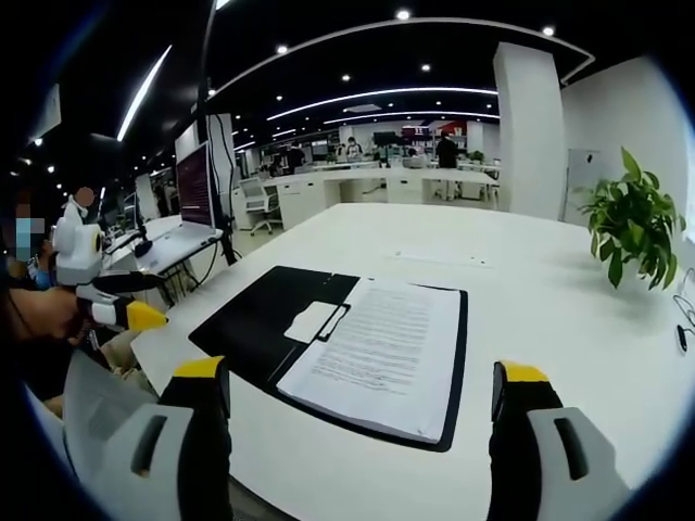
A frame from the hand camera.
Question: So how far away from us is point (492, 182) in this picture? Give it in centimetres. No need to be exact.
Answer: roughly 198 centimetres

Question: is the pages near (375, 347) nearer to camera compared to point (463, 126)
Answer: yes

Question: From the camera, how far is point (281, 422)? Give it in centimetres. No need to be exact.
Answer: roughly 22 centimetres

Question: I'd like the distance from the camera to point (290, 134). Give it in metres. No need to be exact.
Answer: roughly 5.24 metres

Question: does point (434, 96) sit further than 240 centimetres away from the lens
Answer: yes

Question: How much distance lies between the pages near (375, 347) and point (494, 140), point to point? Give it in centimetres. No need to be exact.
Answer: roughly 719 centimetres

